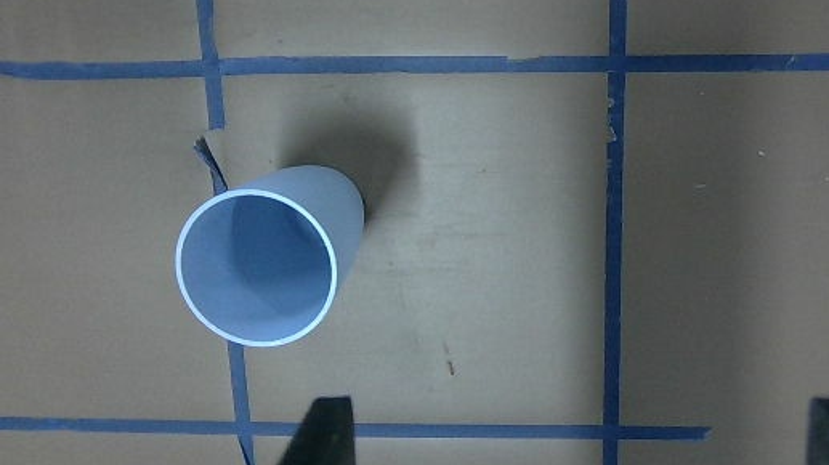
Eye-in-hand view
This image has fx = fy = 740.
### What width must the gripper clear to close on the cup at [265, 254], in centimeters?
Somewhere near 9.7 cm.

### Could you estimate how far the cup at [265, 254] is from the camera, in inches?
I'd estimate 17.0 in.

